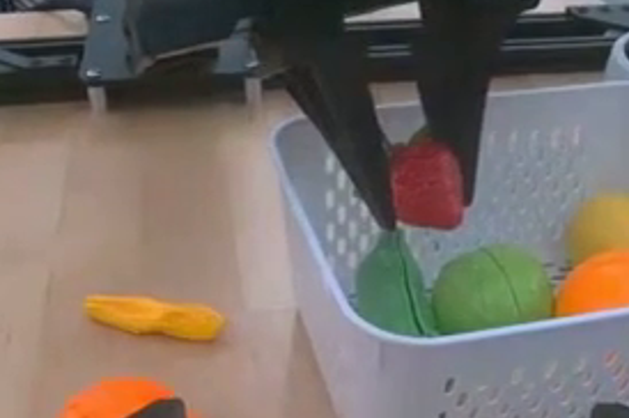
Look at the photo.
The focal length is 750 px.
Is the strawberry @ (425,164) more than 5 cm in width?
Nope.
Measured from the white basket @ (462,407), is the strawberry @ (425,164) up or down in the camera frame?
Up.
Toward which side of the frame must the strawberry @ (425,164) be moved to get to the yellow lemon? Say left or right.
Right.
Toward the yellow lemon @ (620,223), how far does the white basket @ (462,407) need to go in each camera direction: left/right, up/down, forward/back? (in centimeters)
Right by 9 cm / up by 7 cm / forward by 10 cm.
